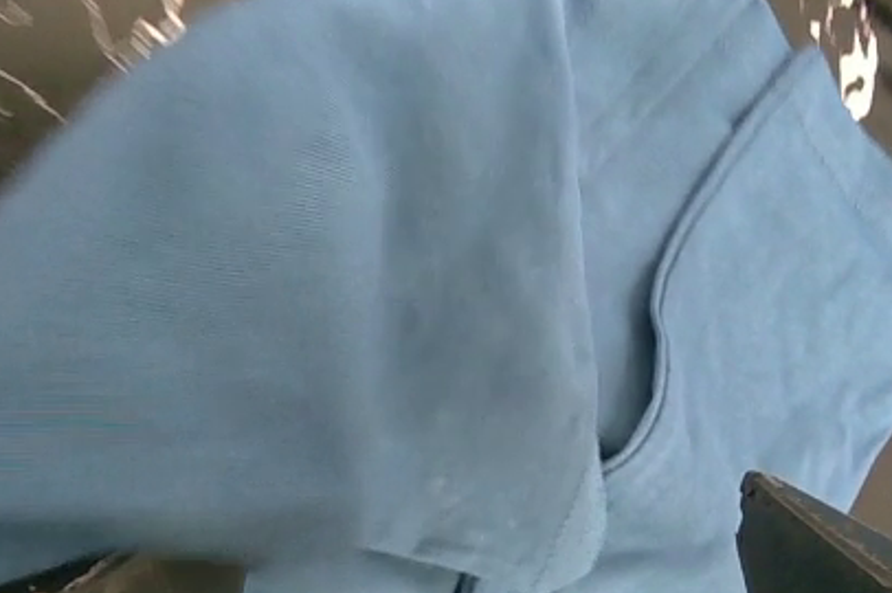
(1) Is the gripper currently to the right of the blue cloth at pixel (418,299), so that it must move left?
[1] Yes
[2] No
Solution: 1
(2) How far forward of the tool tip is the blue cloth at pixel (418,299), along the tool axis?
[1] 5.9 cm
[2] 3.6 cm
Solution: 2
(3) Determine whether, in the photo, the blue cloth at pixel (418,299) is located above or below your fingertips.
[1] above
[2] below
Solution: 1
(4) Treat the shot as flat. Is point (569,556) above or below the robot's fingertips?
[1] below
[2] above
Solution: 1
